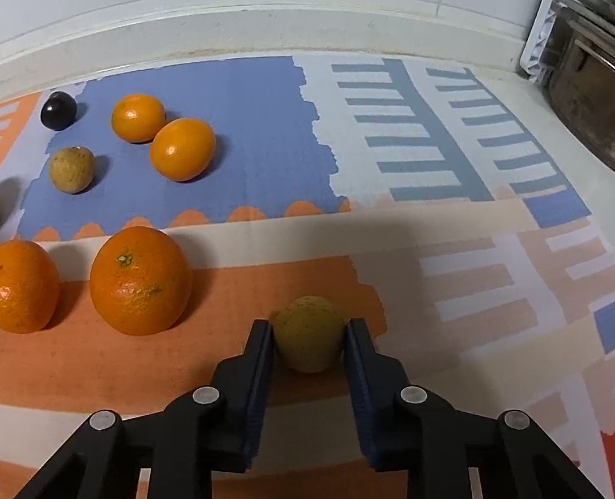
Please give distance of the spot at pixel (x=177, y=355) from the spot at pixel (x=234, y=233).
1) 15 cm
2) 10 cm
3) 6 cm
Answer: 3)
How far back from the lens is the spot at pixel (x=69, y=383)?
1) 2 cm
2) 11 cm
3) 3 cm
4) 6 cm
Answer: 2)
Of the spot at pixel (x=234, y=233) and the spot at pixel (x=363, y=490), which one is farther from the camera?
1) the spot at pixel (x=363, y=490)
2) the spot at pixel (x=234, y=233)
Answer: 2)
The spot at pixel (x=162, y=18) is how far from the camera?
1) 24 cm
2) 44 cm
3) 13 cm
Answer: 1)
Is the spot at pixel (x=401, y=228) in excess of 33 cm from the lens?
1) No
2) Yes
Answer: 1)
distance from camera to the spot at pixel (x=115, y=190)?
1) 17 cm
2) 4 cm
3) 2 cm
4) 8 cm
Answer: 1)
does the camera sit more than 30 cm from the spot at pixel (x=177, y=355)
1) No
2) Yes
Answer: 1)
